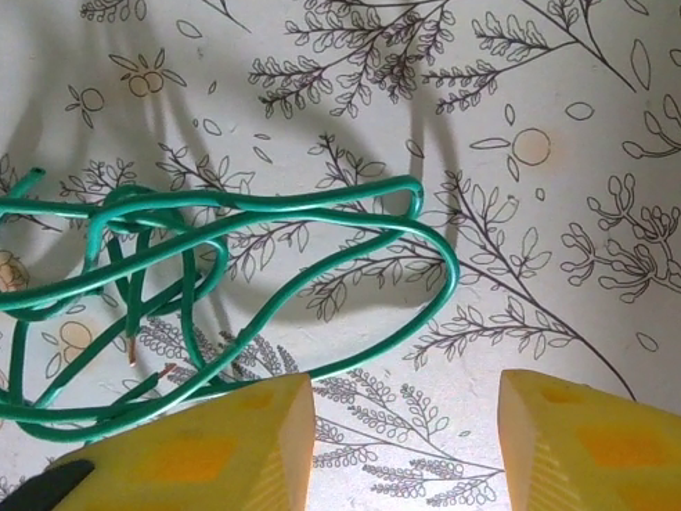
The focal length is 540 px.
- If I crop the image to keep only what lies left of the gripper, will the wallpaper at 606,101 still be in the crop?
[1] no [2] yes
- 1
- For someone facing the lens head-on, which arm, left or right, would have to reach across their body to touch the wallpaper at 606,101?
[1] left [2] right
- 2
